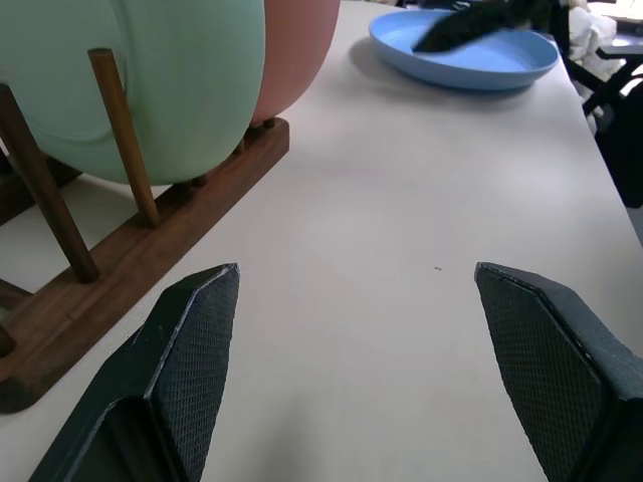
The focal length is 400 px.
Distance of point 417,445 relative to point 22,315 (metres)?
approx 0.15 metres
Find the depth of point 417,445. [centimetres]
14 centimetres.
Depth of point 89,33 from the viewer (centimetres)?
Its depth is about 13 centimetres.
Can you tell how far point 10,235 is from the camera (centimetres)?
Somewhere near 20 centimetres.
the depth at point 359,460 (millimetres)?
It's 137 millimetres away.
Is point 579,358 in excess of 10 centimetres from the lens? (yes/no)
No
